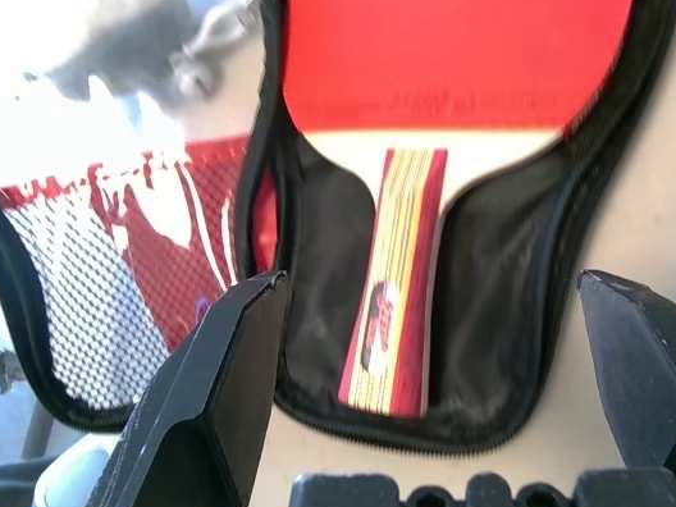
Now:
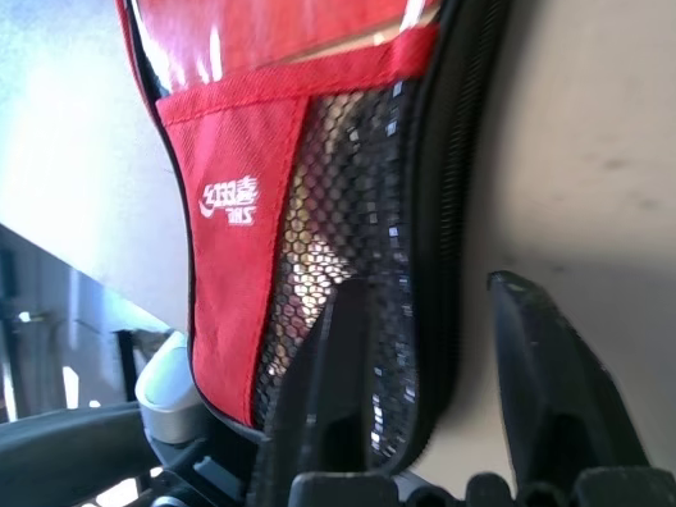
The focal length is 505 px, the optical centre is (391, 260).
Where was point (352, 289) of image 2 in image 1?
on the gripper
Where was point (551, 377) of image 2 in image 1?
on the gripper
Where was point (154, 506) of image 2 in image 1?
out of view
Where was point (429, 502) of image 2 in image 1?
on the gripper
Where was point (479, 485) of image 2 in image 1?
on the gripper
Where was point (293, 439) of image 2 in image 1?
on the gripper
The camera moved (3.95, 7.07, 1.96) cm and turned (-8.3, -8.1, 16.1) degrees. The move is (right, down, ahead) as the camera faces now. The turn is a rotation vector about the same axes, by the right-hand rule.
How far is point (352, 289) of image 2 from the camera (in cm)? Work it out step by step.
Same point in image 1: it moves with the camera, so can't triangulate
Depth ≈ 11.0 cm
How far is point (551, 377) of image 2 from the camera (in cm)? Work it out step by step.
Same point in image 1: it moves with the camera, so can't triangulate
Depth ≈ 8.9 cm
